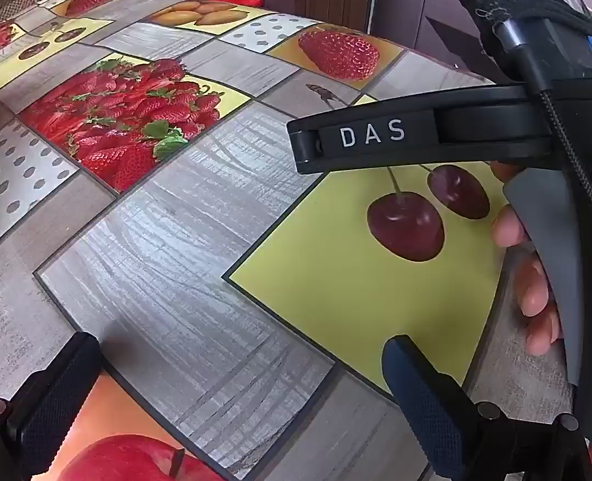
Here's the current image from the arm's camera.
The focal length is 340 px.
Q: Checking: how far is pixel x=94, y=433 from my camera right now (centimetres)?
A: 8.5
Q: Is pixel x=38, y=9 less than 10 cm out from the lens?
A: No.
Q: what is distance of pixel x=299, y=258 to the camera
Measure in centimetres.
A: 13.5
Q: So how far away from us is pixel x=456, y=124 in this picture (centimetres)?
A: 7.6
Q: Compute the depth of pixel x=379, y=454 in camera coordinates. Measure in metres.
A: 0.094
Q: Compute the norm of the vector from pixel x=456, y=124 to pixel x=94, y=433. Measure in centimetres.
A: 14.3
